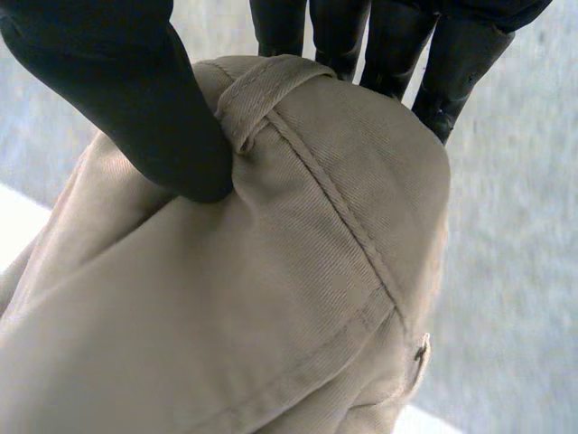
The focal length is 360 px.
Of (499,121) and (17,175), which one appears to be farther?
(17,175)

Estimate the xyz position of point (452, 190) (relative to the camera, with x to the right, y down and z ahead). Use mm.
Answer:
(256, -36, 546)

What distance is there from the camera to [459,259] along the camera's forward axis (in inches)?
21.57

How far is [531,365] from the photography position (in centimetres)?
53.3

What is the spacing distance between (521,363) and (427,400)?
0.15 metres

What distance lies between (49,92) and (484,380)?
3.056 feet

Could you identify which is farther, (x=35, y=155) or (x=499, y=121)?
(x=35, y=155)

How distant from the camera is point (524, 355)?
535mm

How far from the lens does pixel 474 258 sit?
543 mm

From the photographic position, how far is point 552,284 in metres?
0.52

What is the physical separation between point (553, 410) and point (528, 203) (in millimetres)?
312

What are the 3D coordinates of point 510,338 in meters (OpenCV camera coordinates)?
(0.343, 0.190, 0.538)

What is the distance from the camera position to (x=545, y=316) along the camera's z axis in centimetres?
52.6

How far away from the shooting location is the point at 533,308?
0.53m

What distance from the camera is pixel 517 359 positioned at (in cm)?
53.7

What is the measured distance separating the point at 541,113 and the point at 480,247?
21.4 cm
